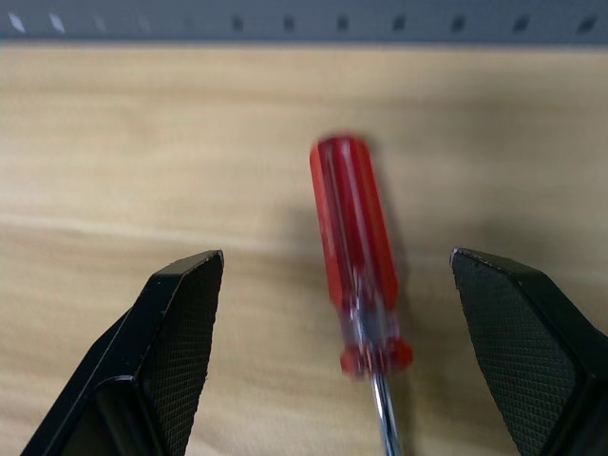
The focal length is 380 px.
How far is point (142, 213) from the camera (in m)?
0.167
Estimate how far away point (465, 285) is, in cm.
9.7
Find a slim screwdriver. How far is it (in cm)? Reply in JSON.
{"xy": [353, 246], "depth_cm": 12.5}
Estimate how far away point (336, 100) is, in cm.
17.3
